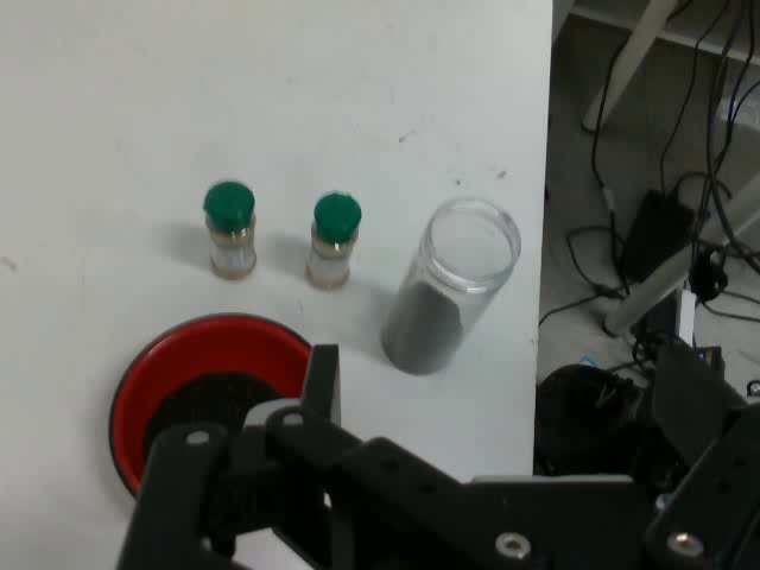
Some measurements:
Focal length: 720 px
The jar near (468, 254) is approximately 58 mm in width.
